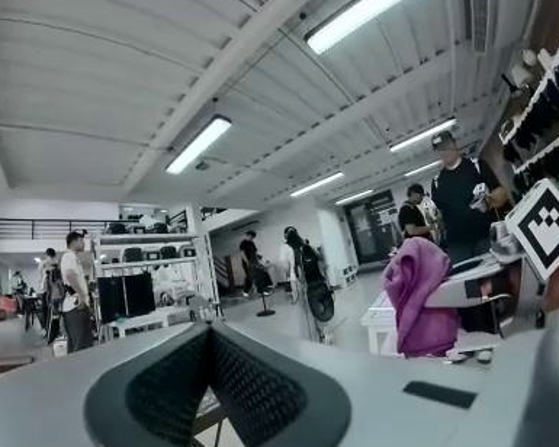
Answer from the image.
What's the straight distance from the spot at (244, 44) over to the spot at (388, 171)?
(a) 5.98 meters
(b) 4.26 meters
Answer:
a
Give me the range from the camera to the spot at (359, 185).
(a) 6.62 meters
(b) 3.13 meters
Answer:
a
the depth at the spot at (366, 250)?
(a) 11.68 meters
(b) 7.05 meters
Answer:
b
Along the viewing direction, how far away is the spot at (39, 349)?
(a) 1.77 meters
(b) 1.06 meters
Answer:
a
